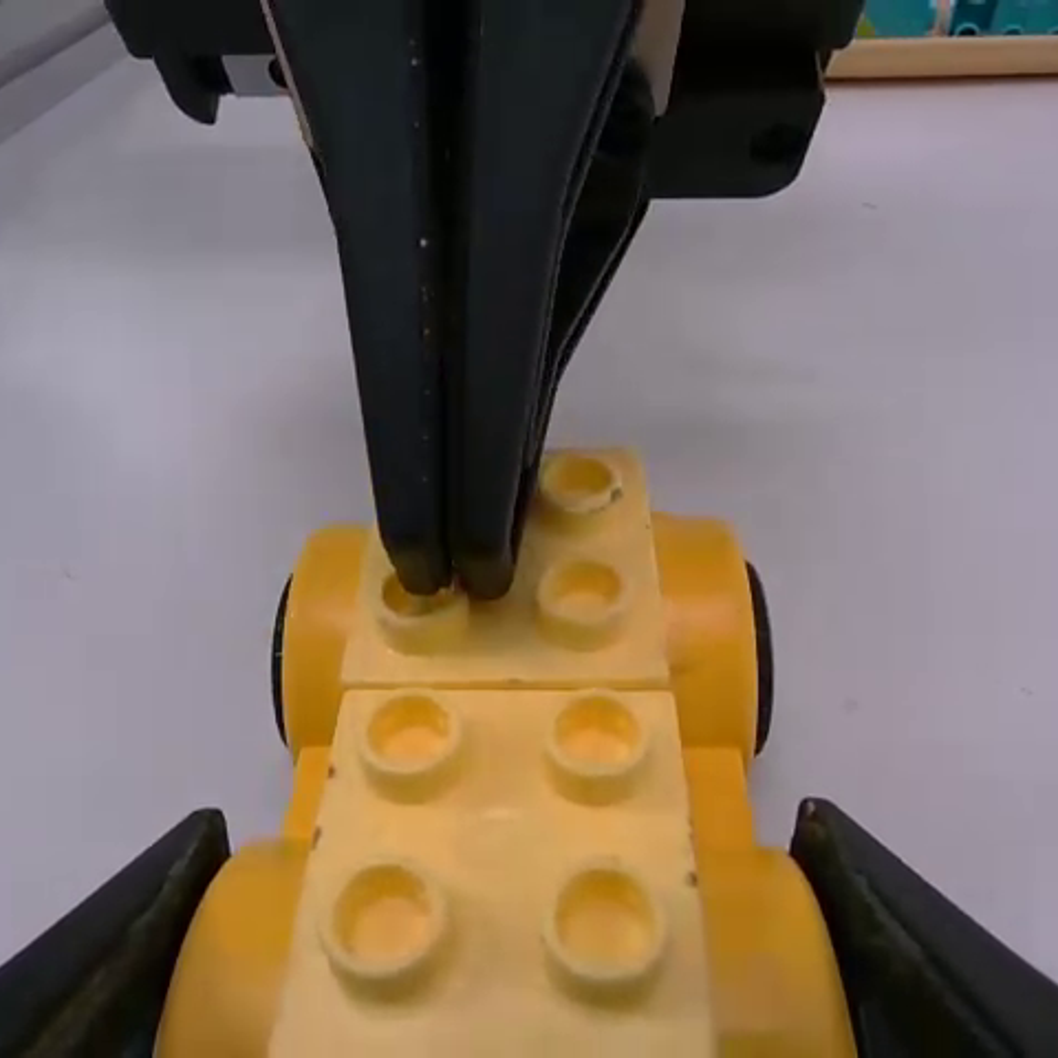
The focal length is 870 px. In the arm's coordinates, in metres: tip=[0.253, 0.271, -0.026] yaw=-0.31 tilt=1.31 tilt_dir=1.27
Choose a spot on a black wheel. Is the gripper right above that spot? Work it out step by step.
Black wheel: at (757, 589)
Where the gripper would land: (513, 855)
Offset right in the image ≈ 0.031 m
Offset up in the image ≈ 0.028 m
Image right, in the arm's axes = (cos(yaw), sin(yaw)) = (cos(-0.31), sin(-0.31)) = (0.952, -0.305)
Image up, in the arm's axes = (-sin(yaw), cos(yaw)) = (0.305, 0.952)
Move = offset right × image right + offset up × image up = 0.031 × (0.952, -0.305) + 0.028 × (0.305, 0.952) = (0.038, 0.017) m
New position = tip + move = (0.253, 0.271) + (0.038, 0.017) = (0.291, 0.288) m
Distance to move = √(0.038² + 0.017²) = 0.042 m
Lined up (within 0.02 m)? 0.042 ≥ 0.02, so no
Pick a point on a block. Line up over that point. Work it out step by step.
Block: at (501, 902)
Where the gripper would land: (513, 855)
Offset right in the image ≈ 0.000 m
Offset up in the image ≈ -0.017 m
Image right, in the arm's axes = (cos(yaw), sin(yaw)) = (cos(-0.31), sin(-0.31)) = (0.952, -0.305)
Image up, in the arm's axes = (-sin(yaw), cos(yaw)) = (0.305, 0.952)
Move = offset right × image right + offset up × image up = 0.000 × (0.952, -0.305) + (-0.017) × (0.305, 0.952) = (-0.005, -0.016) m
New position = tip + move = (0.253, 0.271) + (-0.005, -0.016) = (0.248, 0.255) m
Distance to move = √((-0.005)² + (-0.016)²) = 0.017 m
Already lined up (within 0.02 m)? 0.017 < 0.02, so yes
